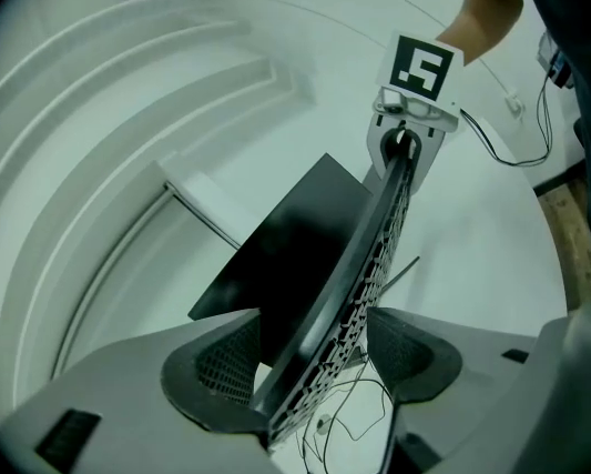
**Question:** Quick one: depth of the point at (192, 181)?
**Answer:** 0.626 m.

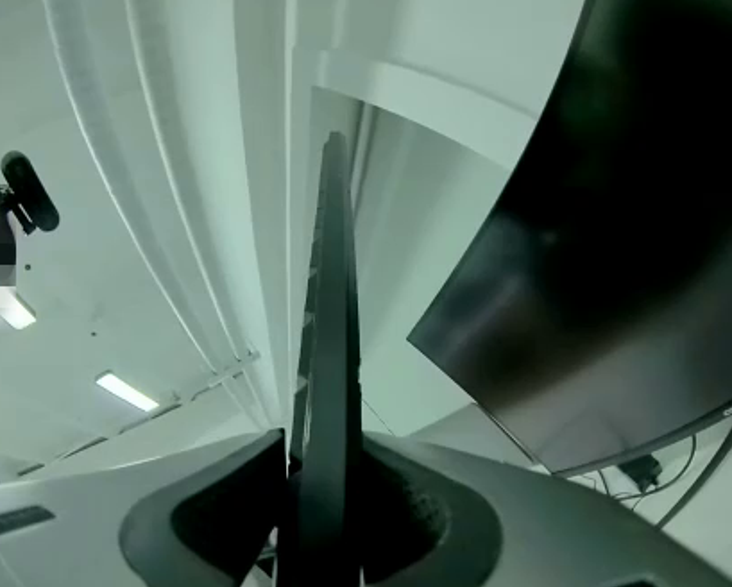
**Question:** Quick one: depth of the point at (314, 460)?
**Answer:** 0.077 m.

